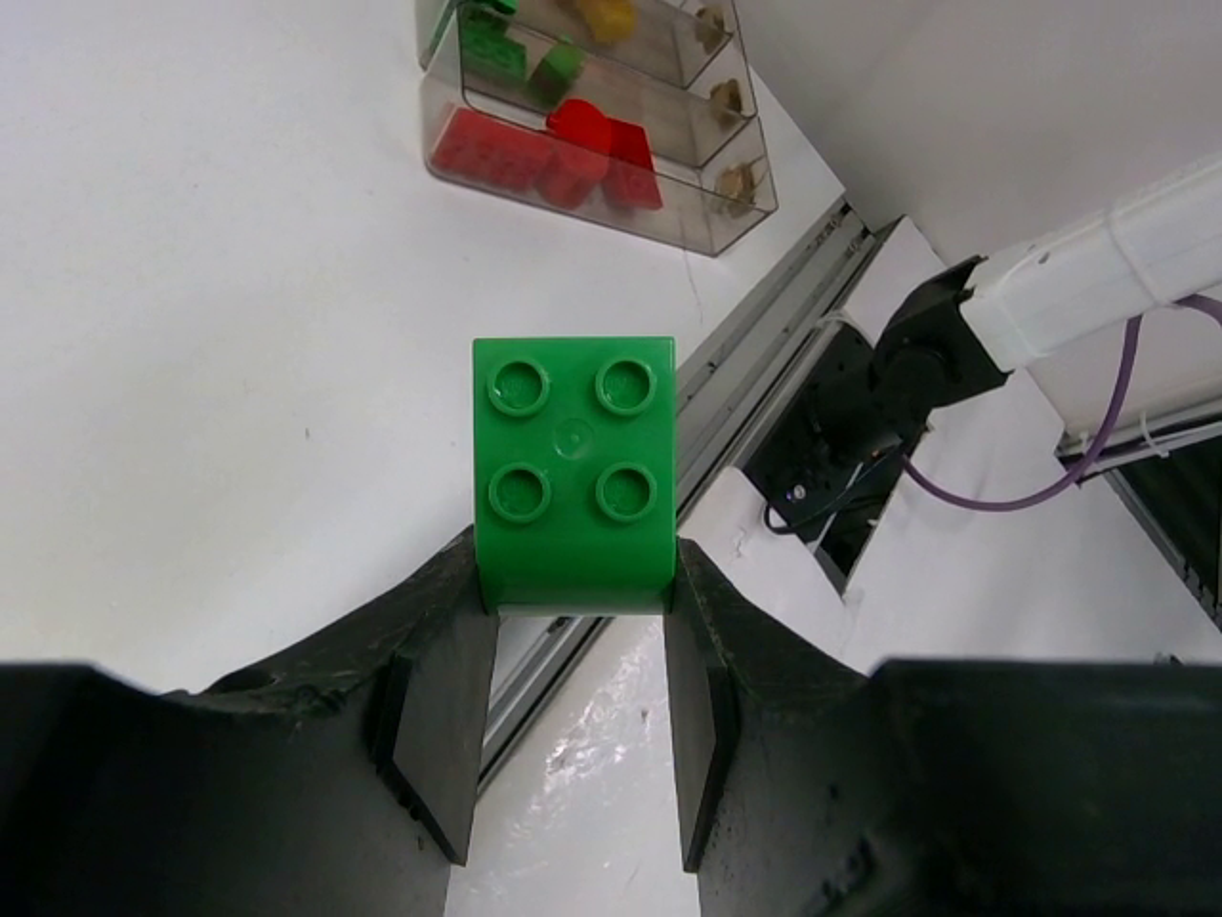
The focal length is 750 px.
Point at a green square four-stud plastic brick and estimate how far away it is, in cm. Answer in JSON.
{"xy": [575, 411], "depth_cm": 11.5}
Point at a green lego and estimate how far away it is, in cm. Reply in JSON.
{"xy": [558, 71], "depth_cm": 48.3}
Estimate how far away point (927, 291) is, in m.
0.458
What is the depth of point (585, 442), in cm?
11.5
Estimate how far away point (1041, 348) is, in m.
0.399
